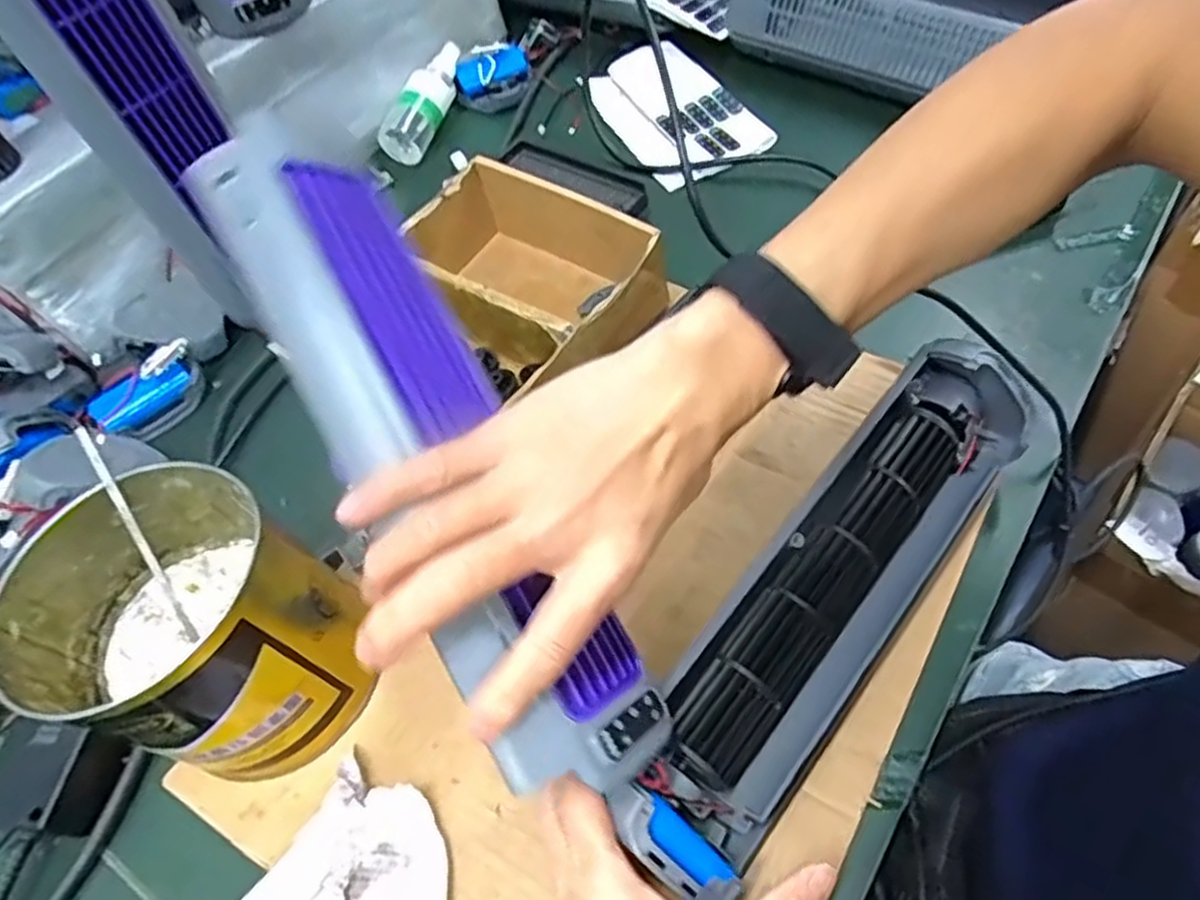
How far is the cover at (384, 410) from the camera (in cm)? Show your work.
Opposite edges: (243, 120), (614, 789)
True size ~ 30.3 cm
Size in the image = sqrt((614 - 243)**2 + (789 - 120)**2) = 765 px
Focal length ~ 750 px
Depth = focal length * true size / size in the image = 750 * 30.3 / 765 = 29.7 cm
